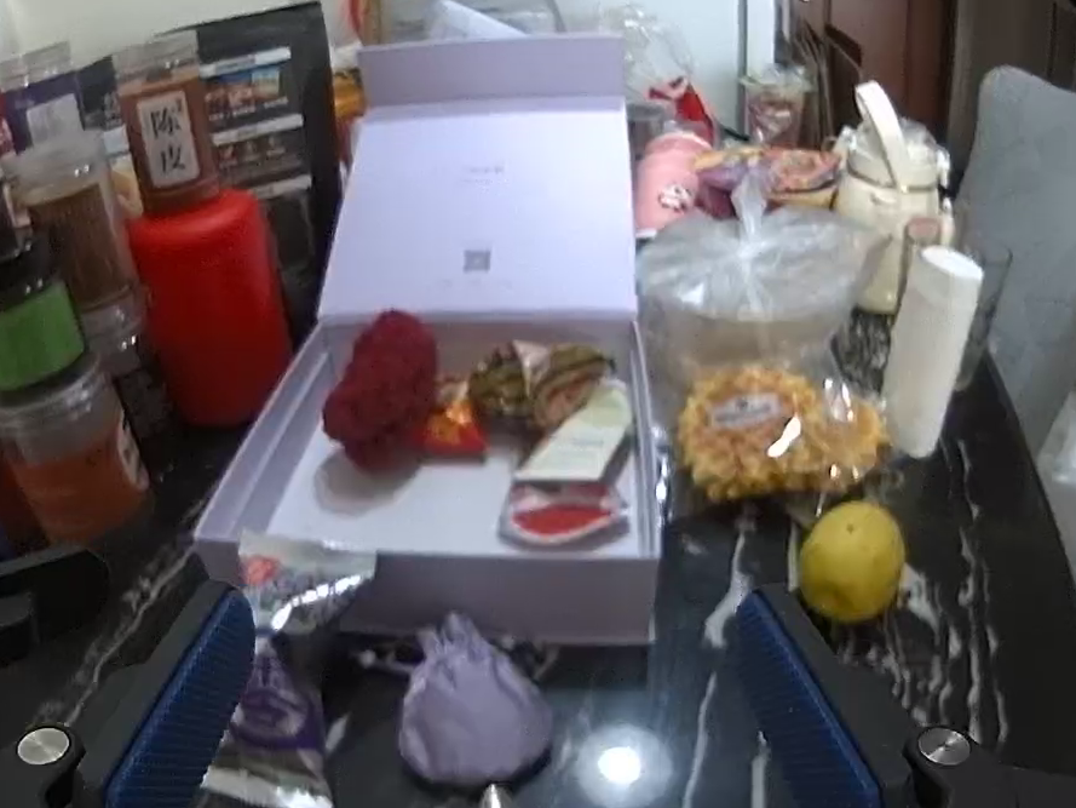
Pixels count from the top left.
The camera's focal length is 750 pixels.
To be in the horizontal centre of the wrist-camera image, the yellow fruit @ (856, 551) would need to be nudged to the left.
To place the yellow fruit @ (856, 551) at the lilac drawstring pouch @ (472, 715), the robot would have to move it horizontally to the left in the image.
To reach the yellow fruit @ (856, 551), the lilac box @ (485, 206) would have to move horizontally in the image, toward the right.
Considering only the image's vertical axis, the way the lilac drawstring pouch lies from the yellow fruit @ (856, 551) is down.
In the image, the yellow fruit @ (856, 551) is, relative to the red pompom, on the right.
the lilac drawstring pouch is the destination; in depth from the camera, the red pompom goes closer
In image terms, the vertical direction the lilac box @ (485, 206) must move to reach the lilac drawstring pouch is down.
